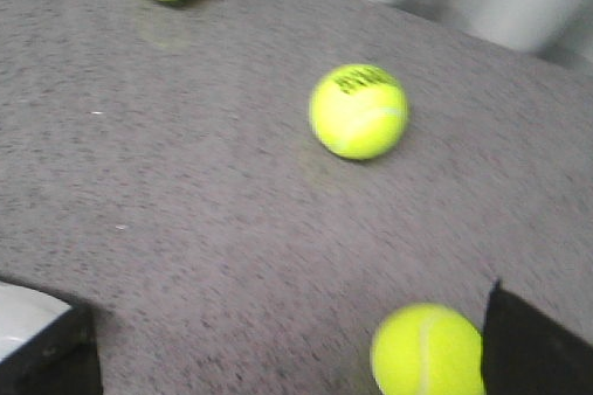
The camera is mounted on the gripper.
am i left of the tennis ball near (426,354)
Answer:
Yes.
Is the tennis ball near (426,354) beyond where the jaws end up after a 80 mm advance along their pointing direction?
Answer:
Yes.
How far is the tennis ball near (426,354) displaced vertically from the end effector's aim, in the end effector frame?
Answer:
Down by 131 mm.
